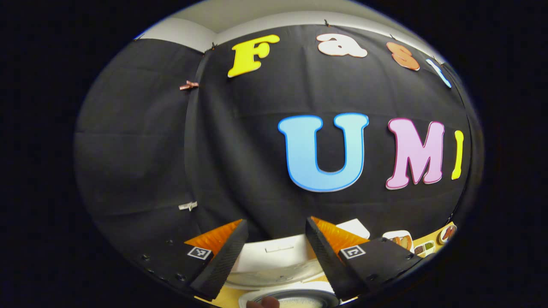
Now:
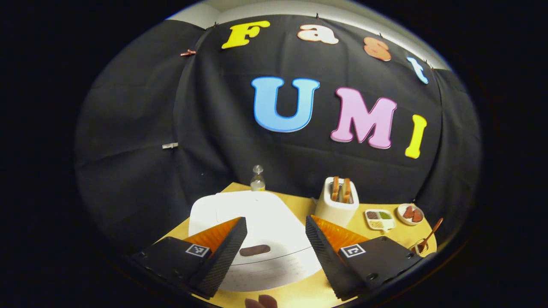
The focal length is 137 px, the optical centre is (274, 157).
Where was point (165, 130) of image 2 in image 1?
[179, 188]
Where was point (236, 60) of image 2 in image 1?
[251, 91]
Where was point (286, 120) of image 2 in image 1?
[333, 176]
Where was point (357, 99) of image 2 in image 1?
[411, 131]
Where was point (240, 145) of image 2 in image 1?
[276, 210]
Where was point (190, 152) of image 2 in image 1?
[213, 212]
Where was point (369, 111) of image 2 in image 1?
[423, 144]
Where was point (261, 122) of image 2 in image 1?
[300, 182]
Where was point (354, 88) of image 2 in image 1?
[406, 117]
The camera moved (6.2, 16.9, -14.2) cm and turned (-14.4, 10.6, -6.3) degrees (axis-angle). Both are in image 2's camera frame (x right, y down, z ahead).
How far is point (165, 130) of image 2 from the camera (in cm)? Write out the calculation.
In image 1: (179, 188)
Lens distortion: too large to triangulate
Depth by eye ≈ 61.2 cm
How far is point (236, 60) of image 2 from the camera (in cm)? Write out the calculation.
In image 1: (251, 91)
Lens distortion: too large to triangulate
Depth by eye ≈ 54.5 cm
